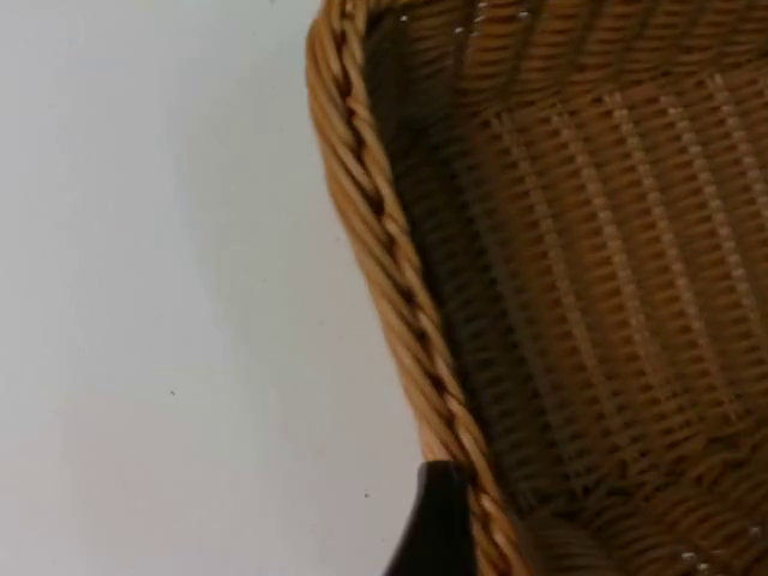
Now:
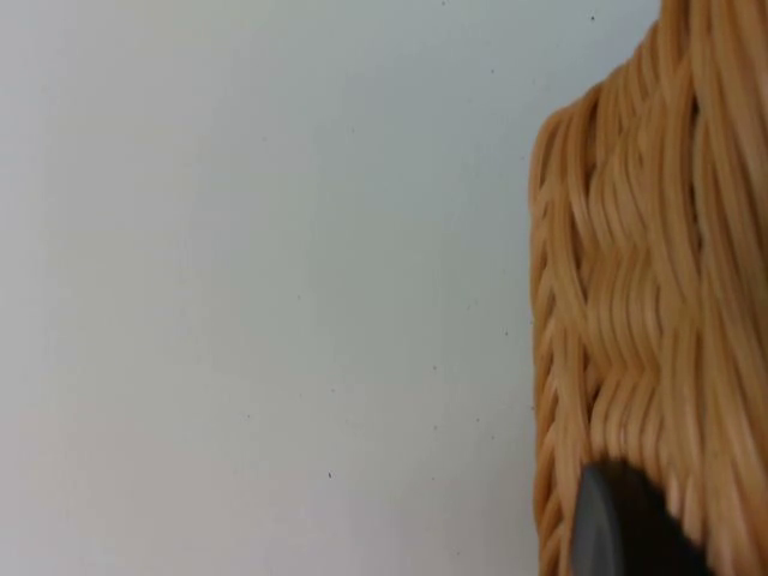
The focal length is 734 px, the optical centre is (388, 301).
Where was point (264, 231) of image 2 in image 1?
[71, 189]
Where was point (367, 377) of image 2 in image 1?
[196, 303]
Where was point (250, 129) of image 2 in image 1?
[44, 104]
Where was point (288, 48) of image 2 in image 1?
[70, 28]
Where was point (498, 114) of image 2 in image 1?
[291, 44]
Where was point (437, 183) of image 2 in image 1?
[238, 117]
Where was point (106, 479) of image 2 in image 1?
out of view
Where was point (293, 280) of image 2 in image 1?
[106, 228]
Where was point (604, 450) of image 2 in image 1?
moved
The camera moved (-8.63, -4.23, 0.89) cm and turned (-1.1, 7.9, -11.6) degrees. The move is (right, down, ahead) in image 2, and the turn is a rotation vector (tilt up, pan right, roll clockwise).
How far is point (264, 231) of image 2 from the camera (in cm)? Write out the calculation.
Match in image 1: (71, 189)
Lens distortion: small
Without the rotation = (71, 189) rotated by (1.1, -7.9, 11.6) degrees = (-25, 89)
Shift in x = -25 − 264 = -289 px
Pixels from centre = -25 − 388 = -413 px
Depth = (focal length × move right − pixels from centre × move ahead) ÷ shift = (734 × (-8.63) − (-413) × 0.89) ÷ (-289) = (-6334.42 − (-367.57)) ÷ (-289) = -5966.85 ÷ (-289) = 20.6 cm
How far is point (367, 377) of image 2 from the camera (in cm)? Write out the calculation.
Match in image 1: (196, 303)
Lens distortion: small
Without the rotation = (196, 303) rotated by (1.1, -7.9, 11.6) degrees = (89, 238)
Shift in x = 89 − 367 = -278 px
Pixels from centre = 89 − 388 = -299 px
Depth = (focal length × move right − pixels from centre × move ahead) ÷ shift = (734 × (-8.63) − (-299) × 0.89) ÷ (-278) = (-6334.42 − (-266.11)) ÷ (-278) = -6068.31 ÷ (-278) = 21.8 cm
